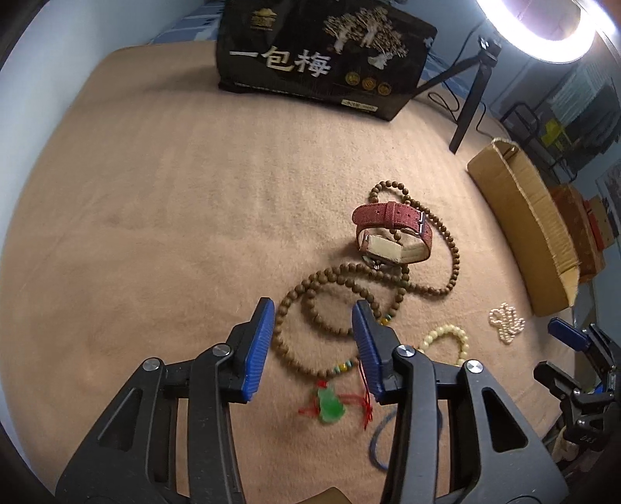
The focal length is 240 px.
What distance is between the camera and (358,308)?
0.10m

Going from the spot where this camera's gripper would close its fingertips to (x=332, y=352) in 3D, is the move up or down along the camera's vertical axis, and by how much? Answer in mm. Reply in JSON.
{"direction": "down", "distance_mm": 37}

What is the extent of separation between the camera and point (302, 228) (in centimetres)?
17.8

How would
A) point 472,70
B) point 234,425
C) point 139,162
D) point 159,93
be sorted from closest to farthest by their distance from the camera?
point 234,425, point 139,162, point 159,93, point 472,70

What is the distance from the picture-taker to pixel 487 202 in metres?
0.27

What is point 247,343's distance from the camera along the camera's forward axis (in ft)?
0.25

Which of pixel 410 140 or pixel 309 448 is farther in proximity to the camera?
pixel 410 140

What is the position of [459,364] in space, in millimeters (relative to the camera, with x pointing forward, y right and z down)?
(163, 132, 107)

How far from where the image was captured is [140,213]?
14.9 cm

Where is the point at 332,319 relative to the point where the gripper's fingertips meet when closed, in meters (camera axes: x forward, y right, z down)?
(0.027, 0.014, 0.016)

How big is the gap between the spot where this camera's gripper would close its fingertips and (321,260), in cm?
4.8

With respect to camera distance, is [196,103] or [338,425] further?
[196,103]

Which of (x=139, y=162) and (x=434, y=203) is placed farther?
(x=434, y=203)

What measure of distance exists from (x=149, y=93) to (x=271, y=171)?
0.681ft

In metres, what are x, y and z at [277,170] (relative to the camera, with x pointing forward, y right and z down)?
(0.194, -0.029, -0.064)

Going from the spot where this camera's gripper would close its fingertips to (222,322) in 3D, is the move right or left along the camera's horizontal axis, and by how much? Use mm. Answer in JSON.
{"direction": "left", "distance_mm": 56}

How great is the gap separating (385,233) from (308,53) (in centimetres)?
20.7

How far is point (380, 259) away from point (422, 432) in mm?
151

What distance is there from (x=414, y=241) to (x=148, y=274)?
0.706 feet

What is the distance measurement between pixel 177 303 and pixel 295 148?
16.6 cm

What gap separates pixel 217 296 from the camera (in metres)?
0.14

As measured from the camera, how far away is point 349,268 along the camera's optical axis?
0.567 feet

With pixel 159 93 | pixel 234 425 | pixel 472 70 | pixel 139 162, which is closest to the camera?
pixel 234 425

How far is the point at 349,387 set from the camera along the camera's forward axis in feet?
0.46

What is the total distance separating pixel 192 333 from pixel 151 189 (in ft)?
0.39

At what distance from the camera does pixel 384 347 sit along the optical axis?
0.243ft

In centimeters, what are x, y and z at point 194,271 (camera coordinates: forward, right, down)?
(14.6, -7.8, 1.8)
